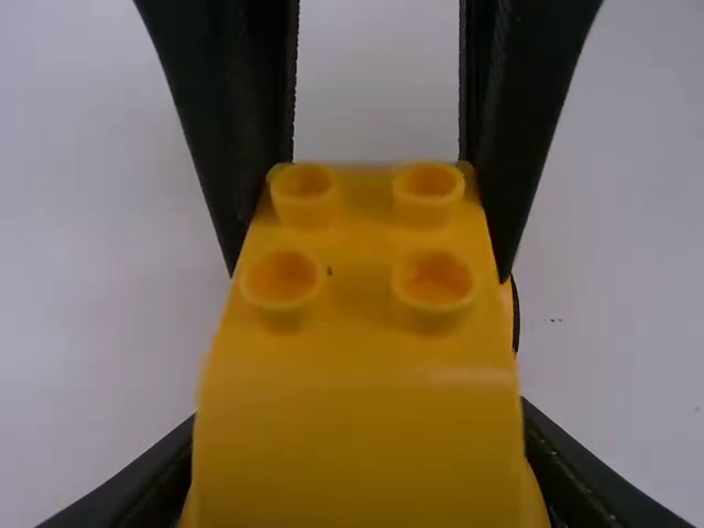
Prompt: the 3d offset from hand to the yellow block seen at [360, 407] in hand frame
a) 0.0 inches left; 1.4 inches up; 1.3 inches back
b) 0.0 inches left; 1.4 inches down; 1.3 inches back
Response: a

